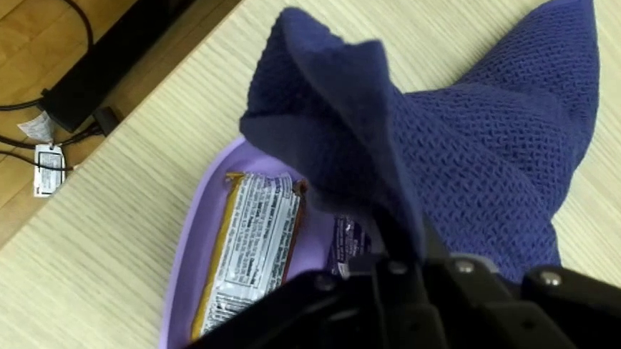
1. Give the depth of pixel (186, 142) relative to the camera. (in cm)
Roughly 29.5 centimeters.
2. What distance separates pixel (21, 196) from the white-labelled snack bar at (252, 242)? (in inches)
approx 31.7 inches
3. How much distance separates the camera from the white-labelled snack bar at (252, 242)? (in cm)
Roughly 27.2 centimeters from the viewpoint.
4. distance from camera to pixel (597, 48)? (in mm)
Depth: 356 millimeters.
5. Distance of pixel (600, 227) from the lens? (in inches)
Looks like 14.9 inches.
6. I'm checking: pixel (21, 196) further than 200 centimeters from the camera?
no
